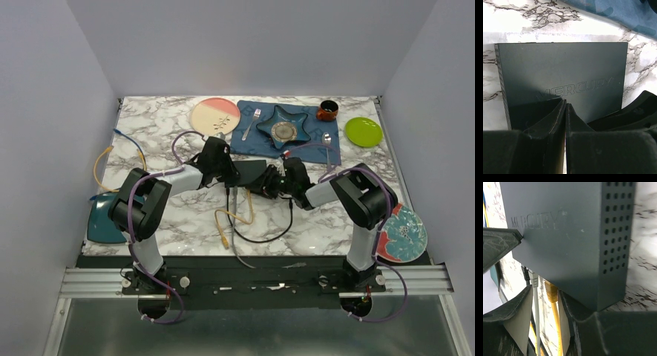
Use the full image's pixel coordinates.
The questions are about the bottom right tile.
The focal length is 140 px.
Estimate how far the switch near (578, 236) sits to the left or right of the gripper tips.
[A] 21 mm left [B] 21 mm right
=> B
